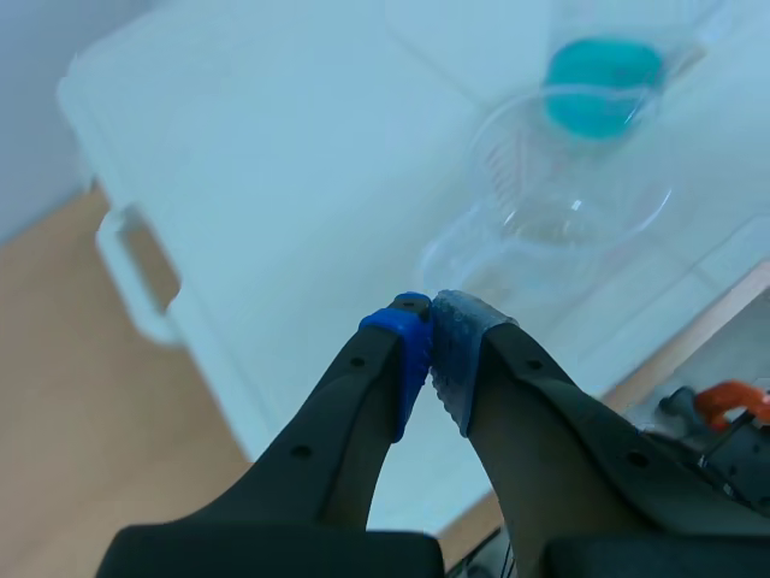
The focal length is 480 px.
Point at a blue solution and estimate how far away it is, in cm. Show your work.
Position in the image: (602, 90)
Endpoints: (548, 75), (648, 100)
Apparent span = sqrt((648 - 548)^2 + (100 - 75)^2) = 103 px
Real span ≈ 6.8 cm
Depth = focal length * real span / apparent span = 480 * 6.8 / 103 = 31.7 cm
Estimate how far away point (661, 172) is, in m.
0.323
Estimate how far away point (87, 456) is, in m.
0.521
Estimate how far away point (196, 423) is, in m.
0.520
